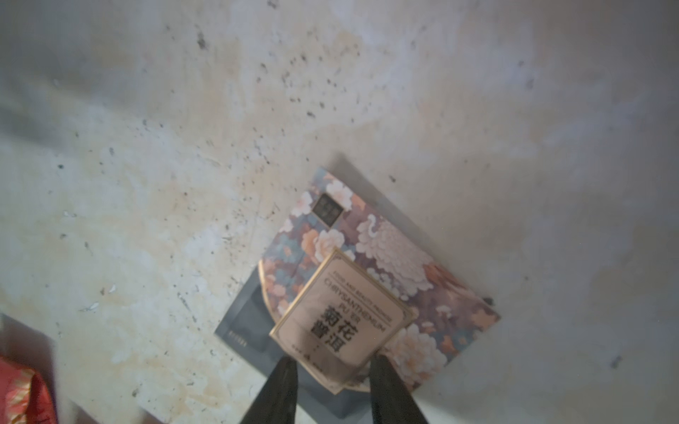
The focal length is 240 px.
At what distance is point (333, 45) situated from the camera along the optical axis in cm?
8.2

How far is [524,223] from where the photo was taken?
0.07 m

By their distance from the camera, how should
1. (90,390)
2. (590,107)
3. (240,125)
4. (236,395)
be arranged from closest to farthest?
(590,107)
(240,125)
(236,395)
(90,390)

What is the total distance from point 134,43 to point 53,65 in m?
0.05

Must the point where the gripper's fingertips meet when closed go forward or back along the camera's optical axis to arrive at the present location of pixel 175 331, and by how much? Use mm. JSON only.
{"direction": "forward", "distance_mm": 29}

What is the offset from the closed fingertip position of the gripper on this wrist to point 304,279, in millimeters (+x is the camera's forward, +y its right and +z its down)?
(4, -13, -30)

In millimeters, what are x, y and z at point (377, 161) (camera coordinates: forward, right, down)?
(84, 15, -21)

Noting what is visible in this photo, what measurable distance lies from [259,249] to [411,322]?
67mm

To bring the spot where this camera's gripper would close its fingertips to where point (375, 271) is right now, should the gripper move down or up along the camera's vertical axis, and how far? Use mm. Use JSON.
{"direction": "up", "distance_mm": 34}

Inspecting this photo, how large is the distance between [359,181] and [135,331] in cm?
14.7

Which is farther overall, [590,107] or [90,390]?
[90,390]

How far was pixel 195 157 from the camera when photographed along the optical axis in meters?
0.10

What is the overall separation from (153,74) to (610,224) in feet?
0.57

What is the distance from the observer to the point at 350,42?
8.0cm

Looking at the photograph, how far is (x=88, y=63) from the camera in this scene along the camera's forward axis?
11.1 cm

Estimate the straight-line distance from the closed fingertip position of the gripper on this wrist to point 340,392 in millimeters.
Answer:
18

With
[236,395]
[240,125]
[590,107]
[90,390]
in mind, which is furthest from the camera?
[90,390]

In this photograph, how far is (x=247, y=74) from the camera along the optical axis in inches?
3.60

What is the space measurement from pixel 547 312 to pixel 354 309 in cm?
6.4

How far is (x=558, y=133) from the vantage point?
0.07 meters

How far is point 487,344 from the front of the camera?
0.274 ft

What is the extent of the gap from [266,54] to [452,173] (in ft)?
0.26

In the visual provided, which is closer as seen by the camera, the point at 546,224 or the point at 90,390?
the point at 546,224

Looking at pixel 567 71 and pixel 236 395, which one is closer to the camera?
pixel 567 71

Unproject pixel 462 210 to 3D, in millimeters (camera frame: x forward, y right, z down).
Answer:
(79, 42, -5)

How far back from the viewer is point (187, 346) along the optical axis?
123 mm

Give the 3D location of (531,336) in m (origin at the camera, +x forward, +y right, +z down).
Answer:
(0.079, 0.066, 0.035)
